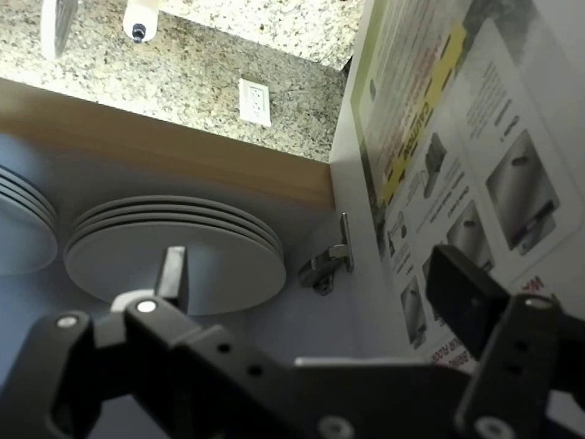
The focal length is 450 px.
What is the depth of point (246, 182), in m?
0.486
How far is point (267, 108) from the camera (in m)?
0.985
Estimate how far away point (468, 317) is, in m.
0.136
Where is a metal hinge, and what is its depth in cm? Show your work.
Location: (315, 273)
Edges: (325, 250), (352, 271)
Size in the image = sqrt((352 - 325)**2 + (271 - 250)**2) = 34 px
Real size ~ 3.6 cm
Distance from the camera = focal length * real size / size in the image = 450 * 3.6 / 34 = 47.6 cm
